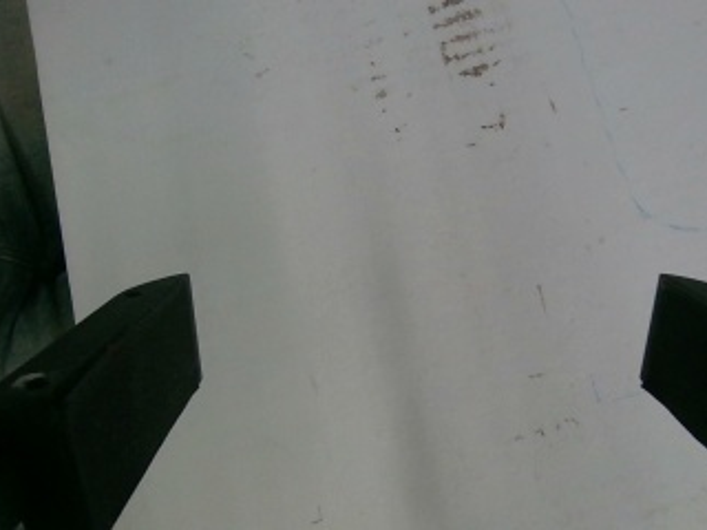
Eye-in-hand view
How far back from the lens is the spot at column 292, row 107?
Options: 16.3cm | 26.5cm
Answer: 26.5cm
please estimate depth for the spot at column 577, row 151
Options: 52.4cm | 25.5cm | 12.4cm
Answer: 25.5cm
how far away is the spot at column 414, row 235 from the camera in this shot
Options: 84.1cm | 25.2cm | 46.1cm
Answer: 25.2cm
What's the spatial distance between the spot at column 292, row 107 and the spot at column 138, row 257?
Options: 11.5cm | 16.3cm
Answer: 11.5cm
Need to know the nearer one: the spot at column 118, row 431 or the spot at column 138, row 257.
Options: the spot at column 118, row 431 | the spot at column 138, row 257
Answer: the spot at column 118, row 431
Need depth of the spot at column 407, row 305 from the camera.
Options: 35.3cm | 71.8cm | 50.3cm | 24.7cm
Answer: 24.7cm
